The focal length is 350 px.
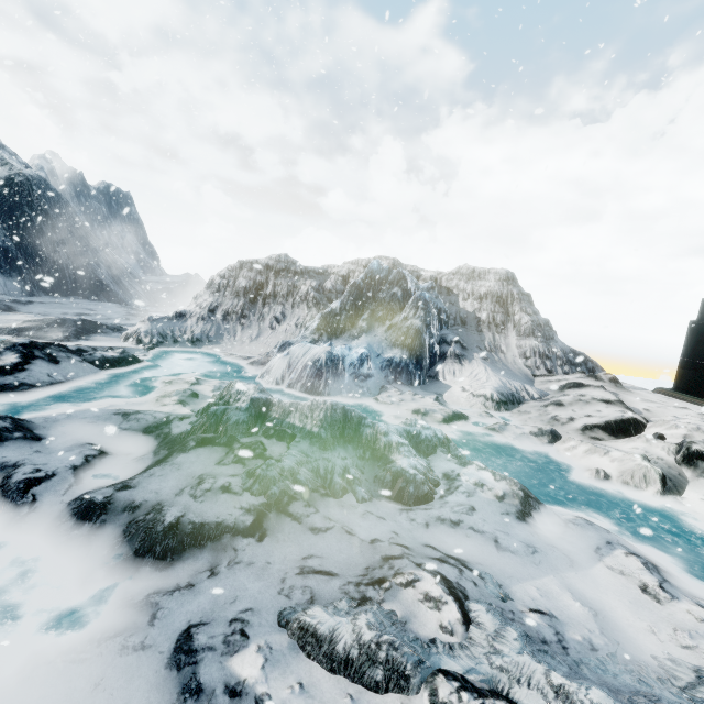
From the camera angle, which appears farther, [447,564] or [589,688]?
[447,564]

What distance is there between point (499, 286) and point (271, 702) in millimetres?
18543

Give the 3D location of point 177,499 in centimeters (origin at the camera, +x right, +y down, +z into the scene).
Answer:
(-224, 190, 453)

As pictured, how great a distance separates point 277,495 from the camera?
4.76 metres

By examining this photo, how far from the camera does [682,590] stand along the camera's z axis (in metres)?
4.41

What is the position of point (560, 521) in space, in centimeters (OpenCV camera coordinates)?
(337, 274, 568)

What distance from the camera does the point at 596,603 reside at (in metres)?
4.06

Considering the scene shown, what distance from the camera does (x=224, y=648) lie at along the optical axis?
9.48 ft

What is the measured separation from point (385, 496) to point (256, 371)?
8.90m

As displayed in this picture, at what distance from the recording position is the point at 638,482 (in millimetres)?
7117

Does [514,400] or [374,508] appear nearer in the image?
[374,508]

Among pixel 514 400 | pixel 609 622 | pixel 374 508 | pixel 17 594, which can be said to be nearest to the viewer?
pixel 17 594

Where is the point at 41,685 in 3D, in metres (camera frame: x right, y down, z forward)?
(-2.42, 2.60, 2.74)

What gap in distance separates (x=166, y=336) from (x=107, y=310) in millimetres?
12614

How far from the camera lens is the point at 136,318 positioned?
24.2m

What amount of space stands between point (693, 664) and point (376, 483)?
12.6ft

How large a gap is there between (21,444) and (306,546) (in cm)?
511

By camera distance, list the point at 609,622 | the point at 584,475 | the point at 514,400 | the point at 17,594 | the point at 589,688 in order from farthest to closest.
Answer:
the point at 514,400 > the point at 584,475 > the point at 609,622 > the point at 17,594 > the point at 589,688

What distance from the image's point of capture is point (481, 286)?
18531mm

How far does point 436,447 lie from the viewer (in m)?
7.12

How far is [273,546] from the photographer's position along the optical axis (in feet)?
13.8

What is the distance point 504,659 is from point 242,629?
2201 millimetres

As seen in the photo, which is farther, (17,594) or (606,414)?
(606,414)
